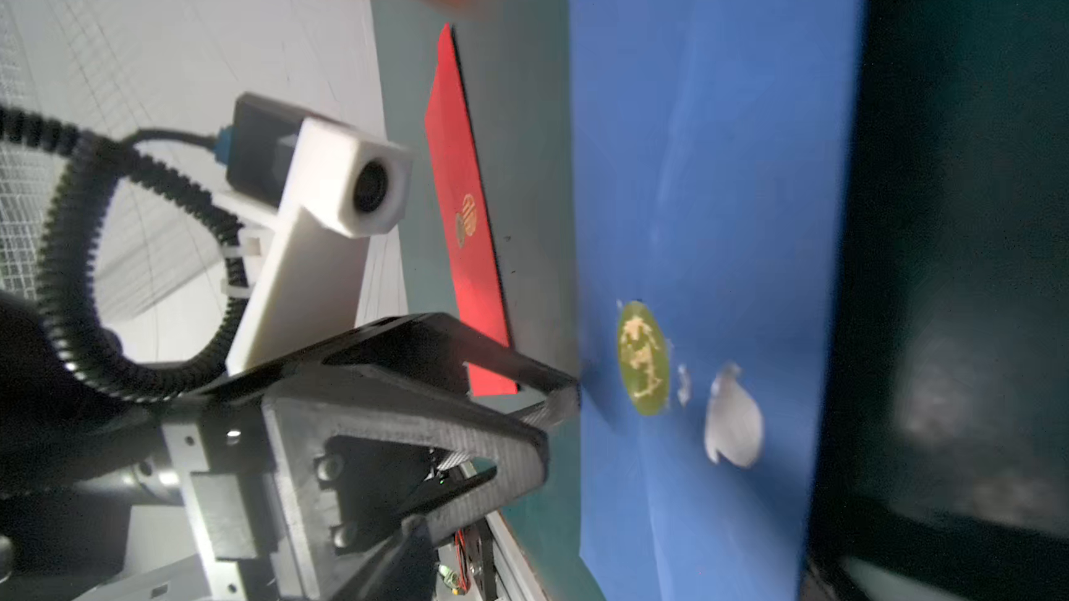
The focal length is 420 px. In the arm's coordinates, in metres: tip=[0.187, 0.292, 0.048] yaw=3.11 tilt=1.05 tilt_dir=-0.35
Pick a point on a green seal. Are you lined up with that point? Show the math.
Green seal: pixel (641, 337)
Going straight down, the gripper lands at: (707, 491)
Offset right in the image: about -0.029 m
Offset up in the image: about 0.034 m
Image right, in the arm's axes = (cos(yaw), sin(yaw)) = (cos(3.11), sin(3.11)) = (-1.000, 0.032)
Image up, in the arm's axes = (-sin(yaw), cos(yaw)) = (-0.032, -1.000)
Move = offset right * image right + offset up * image up = -0.029 * (-1.000, 0.032) + 0.034 * (-0.032, -1.000) = (0.028, -0.035) m
New position = tip + move = (0.187, 0.292) + (0.028, -0.035) = (0.215, 0.257) m
Distance to move = sqrt(0.028^2 + (-0.035)^2) = 0.045 m
Lined up (within 0.02 m)? 0.045 >= 0.02, so no
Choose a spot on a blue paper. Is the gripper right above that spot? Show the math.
Blue paper: pixel (715, 36)
Going straight down, the gripper lands at: (707, 491)
Offset right in the image: about 0.000 m
Offset up in the image: about 0.105 m
Image right, in the arm's axes = (cos(yaw), sin(yaw)) = (cos(3.11), sin(3.11)) = (-1.000, 0.032)
Image up, in the arm's axes = (-sin(yaw), cos(yaw)) = (-0.032, -1.000)
Move = offset right * image right + offset up * image up = 0.000 * (-1.000, 0.032) + 0.105 * (-0.032, -1.000) = (-0.003, -0.105) m
New position = tip + move = (0.187, 0.292) + (-0.003, -0.105) = (0.184, 0.187) m
Distance to move = sqrt((-0.003)^2 + (-0.105)^2) = 0.105 m
Lined up (within 0.02 m)? 0.105 >= 0.02, so no
